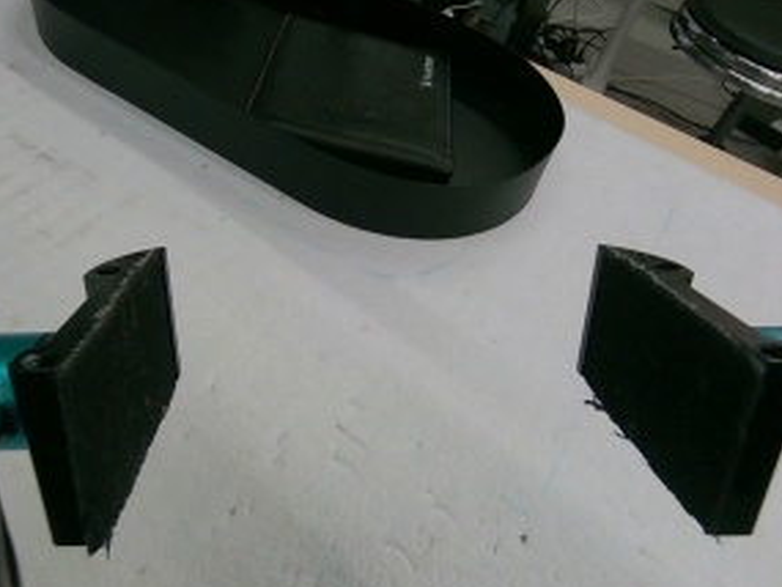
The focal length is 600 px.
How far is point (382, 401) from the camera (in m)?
0.202
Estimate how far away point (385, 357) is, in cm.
21.4
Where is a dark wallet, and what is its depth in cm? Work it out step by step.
Pixel: (349, 91)
Edges: (267, 66), (449, 127)
Size in the image = sqrt((449 - 267)**2 + (127 - 66)**2) = 192 px
Physical size ~ 9.5 cm
Depth = focal length * physical size / size in the image = 600 * 9.5 / 192 = 29.7 cm
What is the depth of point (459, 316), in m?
0.232
